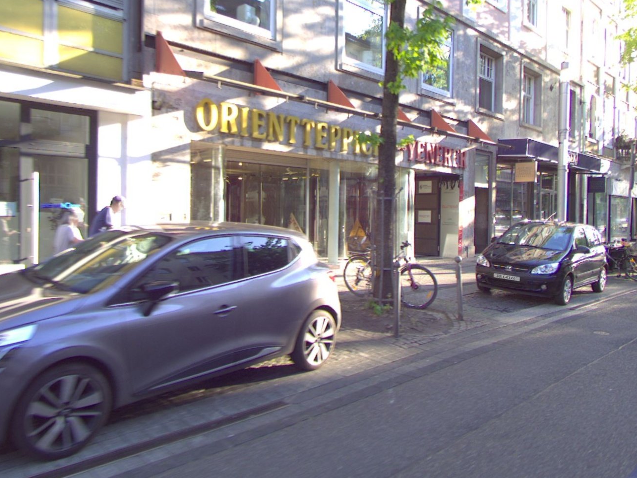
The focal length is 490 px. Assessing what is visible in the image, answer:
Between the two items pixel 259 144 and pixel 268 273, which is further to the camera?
pixel 259 144

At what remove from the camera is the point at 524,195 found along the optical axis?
71.5ft

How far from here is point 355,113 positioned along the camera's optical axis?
41.8 ft

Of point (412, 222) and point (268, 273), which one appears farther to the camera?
point (412, 222)

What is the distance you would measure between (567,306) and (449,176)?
27.4 ft

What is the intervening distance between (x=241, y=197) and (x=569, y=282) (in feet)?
36.0

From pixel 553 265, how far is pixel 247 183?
10785 millimetres

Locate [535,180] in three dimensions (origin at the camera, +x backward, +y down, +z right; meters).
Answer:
(-21.44, -2.39, 9.00)

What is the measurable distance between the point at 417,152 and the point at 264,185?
595 cm

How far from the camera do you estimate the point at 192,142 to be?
31.6 ft

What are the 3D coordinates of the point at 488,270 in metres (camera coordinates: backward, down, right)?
(-9.87, 0.58, 3.24)

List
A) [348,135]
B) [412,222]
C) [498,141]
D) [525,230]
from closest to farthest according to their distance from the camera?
[525,230]
[348,135]
[498,141]
[412,222]

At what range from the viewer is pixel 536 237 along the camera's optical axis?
11.5m

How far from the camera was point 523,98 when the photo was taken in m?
19.8

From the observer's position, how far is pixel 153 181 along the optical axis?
868 cm

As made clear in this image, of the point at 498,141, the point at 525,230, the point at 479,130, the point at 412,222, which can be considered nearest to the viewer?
the point at 525,230

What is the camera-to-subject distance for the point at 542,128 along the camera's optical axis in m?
21.3

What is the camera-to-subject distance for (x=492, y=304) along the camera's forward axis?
8.83 meters

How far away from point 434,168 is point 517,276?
686cm

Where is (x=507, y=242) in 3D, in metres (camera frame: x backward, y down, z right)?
(-10.36, 0.05, 3.78)

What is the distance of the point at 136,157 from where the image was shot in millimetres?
8406

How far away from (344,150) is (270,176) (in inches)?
249

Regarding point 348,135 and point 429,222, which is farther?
point 429,222
